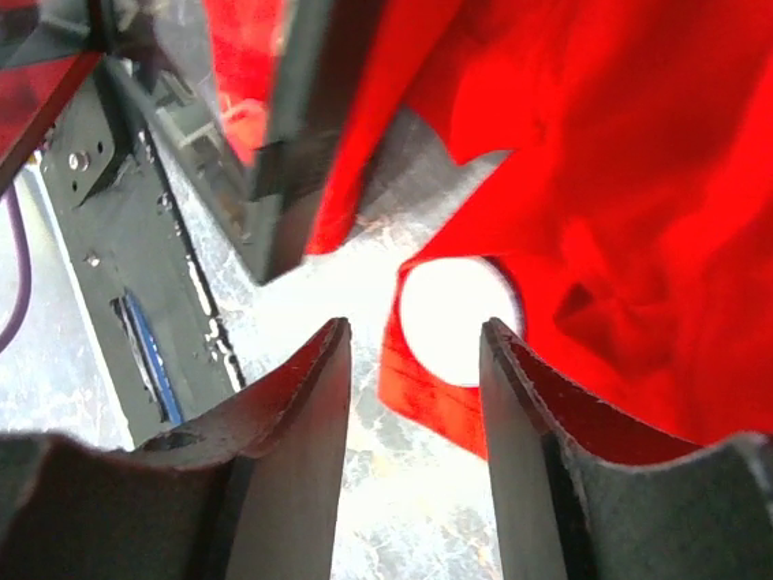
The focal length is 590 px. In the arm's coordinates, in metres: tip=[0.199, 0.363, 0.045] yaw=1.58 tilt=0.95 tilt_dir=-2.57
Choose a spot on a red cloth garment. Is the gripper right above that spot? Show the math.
Red cloth garment: pixel (731, 85)
Where the gripper would land: (475, 307)
Error right in the picture ≈ 0.068 m
Error up in the picture ≈ 0.055 m
Picture right, in the arm's axes = (cos(yaw), sin(yaw)) = (cos(1.58), sin(1.58)) = (-0.009, 1.000)
Picture up, in the arm's axes = (-sin(yaw), cos(yaw)) = (-1.000, -0.009)
Move = error right * picture right + error up * picture up = 0.068 * (-0.009, 1.000) + 0.055 * (-1.000, -0.009) = (-0.056, 0.068) m
Target = tip + move = (0.199, 0.363) + (-0.056, 0.068) = (0.143, 0.431) m
Distance to move = sqrt((-0.056)^2 + 0.068^2) = 0.088 m
Lined up (within 0.02 m)? 0.088 >= 0.02, so no
